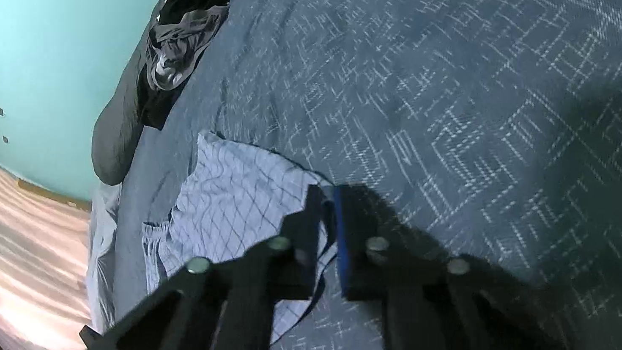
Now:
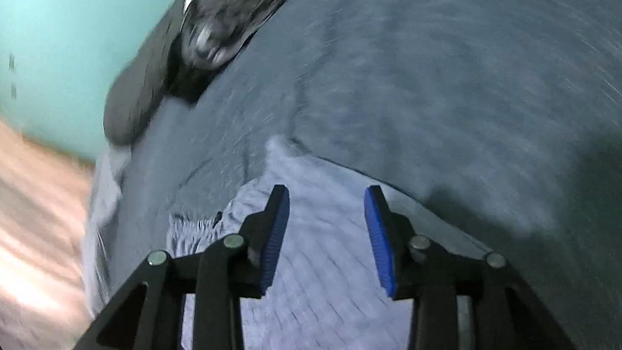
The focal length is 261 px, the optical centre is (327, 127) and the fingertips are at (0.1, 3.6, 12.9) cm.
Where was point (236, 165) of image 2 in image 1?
[185, 167]
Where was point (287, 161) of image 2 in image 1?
[207, 148]
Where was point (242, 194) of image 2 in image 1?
[182, 187]
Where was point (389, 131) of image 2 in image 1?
[274, 103]
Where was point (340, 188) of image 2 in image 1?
[237, 161]
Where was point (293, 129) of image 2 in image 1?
[217, 123]
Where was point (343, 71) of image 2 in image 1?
[251, 64]
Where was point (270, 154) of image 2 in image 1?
[199, 147]
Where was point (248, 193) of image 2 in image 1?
[185, 184]
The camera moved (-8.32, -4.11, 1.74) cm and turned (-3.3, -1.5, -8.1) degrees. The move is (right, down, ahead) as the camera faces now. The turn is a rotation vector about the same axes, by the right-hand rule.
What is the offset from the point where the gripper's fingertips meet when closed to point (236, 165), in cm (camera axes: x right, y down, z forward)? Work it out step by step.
Same point in image 1: (185, 167)
Lens distortion: too large to triangulate
Depth by eye ≈ 32.5 cm
Right of the camera ≈ -12.0 cm
Down from the camera ≈ 5.0 cm
Offset = (right, down, depth) − fingertips = (-12.0, 5.0, 32.5) − (0.1, 3.6, 12.9) = (-12.1, 1.4, 19.6) cm
Between the fingers? no
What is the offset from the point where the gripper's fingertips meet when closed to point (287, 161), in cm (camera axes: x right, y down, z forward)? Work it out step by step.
Same point in image 1: (207, 148)
Lens distortion: too large to triangulate
Depth by eye ≈ 24.5 cm
Right of the camera = (x − centre x) × depth ÷ focal length = (287 − 327) × 24.5 ÷ 261 = -3.8 cm
Down from the camera = (y − centre y) × depth ÷ focal length = (161 − 127) × 24.5 ÷ 261 = 3.2 cm
Offset = (right, down, depth) − fingertips = (-3.8, 3.2, 24.5) − (0.1, 3.6, 12.9) = (-3.9, -0.4, 11.6) cm
Between the fingers? no
